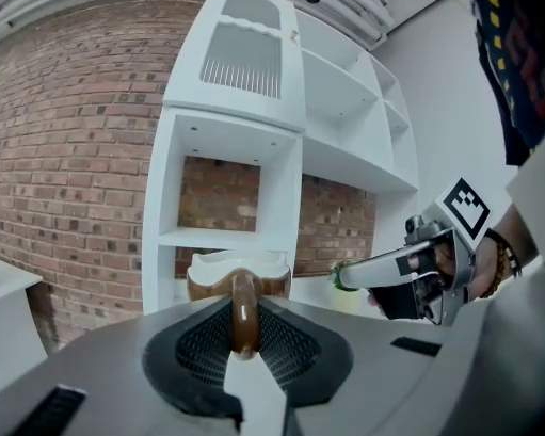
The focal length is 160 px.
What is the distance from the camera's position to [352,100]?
1.846 ft

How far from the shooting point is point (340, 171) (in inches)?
22.31

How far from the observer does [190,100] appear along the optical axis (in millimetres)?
233

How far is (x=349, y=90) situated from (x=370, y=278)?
0.675 m

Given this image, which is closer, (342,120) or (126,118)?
(126,118)

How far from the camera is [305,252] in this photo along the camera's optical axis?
29.29 inches

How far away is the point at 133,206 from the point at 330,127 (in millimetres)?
883

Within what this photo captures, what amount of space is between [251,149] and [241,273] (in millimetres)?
366

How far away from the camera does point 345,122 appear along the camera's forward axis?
2.232 ft

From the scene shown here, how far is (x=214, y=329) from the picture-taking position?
0.073 m

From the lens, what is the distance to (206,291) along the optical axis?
10.9 centimetres

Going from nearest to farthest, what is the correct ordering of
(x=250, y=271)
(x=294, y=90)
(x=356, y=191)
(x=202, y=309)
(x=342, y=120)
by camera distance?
1. (x=202, y=309)
2. (x=250, y=271)
3. (x=294, y=90)
4. (x=342, y=120)
5. (x=356, y=191)

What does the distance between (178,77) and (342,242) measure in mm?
932

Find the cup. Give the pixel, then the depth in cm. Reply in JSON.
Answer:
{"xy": [237, 268], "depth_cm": 11.7}

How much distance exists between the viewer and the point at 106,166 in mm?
378

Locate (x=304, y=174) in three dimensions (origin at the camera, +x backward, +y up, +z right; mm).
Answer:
(-727, 198, 148)

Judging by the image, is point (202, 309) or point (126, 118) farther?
point (126, 118)

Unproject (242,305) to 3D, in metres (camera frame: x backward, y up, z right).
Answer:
(-0.091, -0.055, -0.017)
